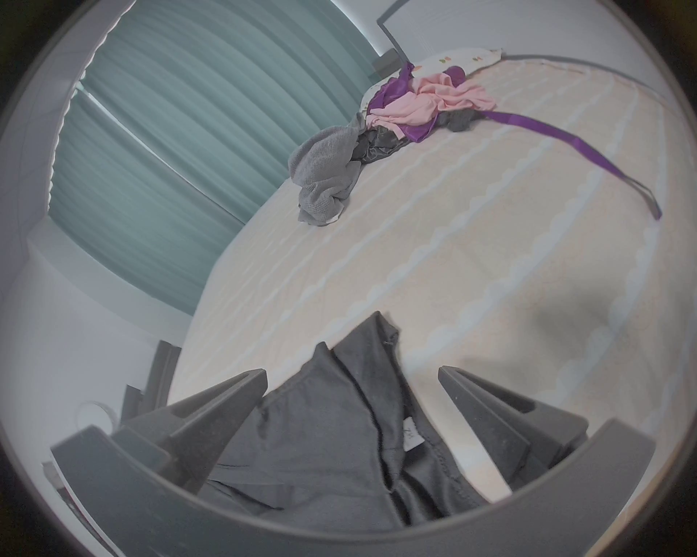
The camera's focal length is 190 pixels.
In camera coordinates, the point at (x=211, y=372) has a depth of 36.5 cm.
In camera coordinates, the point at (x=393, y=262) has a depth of 19.4 cm.
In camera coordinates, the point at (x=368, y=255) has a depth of 22.4 cm.
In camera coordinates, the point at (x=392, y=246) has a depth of 20.6 cm.
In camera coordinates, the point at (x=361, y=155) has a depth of 37.4 cm.
